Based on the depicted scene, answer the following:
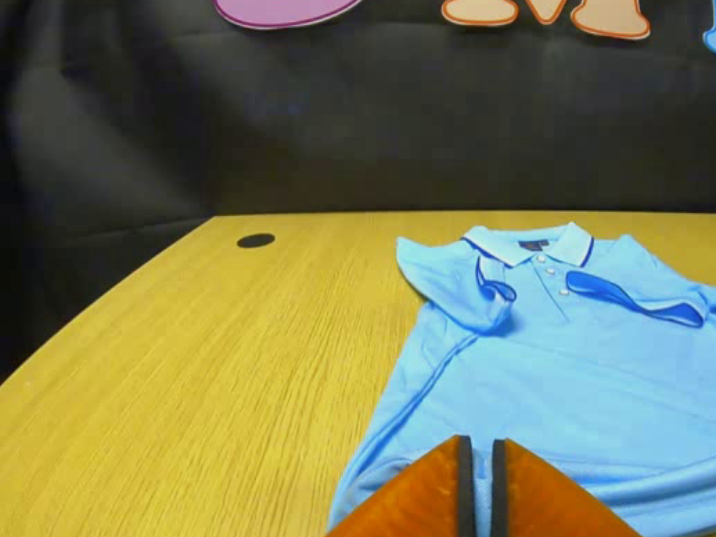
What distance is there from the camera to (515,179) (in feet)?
2.06

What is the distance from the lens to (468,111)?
0.59 meters

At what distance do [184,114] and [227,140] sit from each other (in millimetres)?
95

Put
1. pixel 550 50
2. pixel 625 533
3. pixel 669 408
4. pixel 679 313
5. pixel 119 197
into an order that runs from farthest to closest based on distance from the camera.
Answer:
pixel 119 197 > pixel 550 50 > pixel 679 313 > pixel 669 408 > pixel 625 533

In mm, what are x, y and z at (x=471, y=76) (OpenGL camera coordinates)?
(147, 317, -573)

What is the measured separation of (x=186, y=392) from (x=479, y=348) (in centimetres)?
22.3

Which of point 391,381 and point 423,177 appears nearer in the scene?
point 391,381

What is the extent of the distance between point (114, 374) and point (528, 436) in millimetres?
323

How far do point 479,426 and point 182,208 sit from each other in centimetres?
64.4

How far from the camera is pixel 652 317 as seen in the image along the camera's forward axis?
1.021 feet

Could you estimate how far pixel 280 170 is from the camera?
67.4 cm

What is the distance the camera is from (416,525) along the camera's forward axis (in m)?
0.09

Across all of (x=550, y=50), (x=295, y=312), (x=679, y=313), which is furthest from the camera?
(x=550, y=50)

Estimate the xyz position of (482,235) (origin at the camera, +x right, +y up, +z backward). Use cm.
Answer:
(14.4, 4.4, -50.0)

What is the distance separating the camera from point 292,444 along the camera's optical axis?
0.25m

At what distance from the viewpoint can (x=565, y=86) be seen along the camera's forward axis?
0.56 m

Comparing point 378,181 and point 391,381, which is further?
point 378,181

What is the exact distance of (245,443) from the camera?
9.82 inches

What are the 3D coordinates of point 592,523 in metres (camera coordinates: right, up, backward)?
(0.050, -0.070, -0.078)

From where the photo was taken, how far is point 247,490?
0.21m

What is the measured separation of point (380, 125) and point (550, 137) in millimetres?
257

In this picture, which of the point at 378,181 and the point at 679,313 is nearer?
the point at 679,313

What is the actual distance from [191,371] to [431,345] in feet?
0.62
